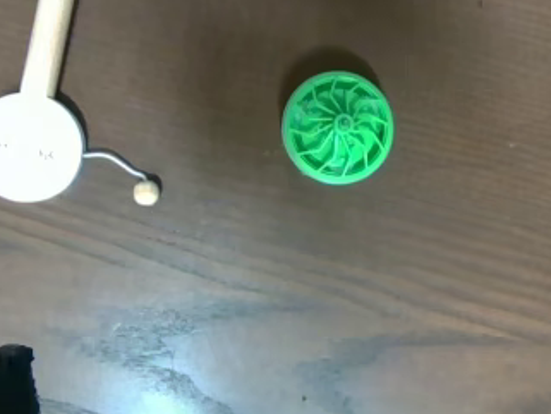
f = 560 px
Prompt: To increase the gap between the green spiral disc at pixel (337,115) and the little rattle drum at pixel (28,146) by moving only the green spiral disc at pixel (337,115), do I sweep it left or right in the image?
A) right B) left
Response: A) right

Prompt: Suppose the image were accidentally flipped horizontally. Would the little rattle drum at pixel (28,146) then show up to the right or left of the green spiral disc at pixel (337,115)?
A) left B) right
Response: B) right

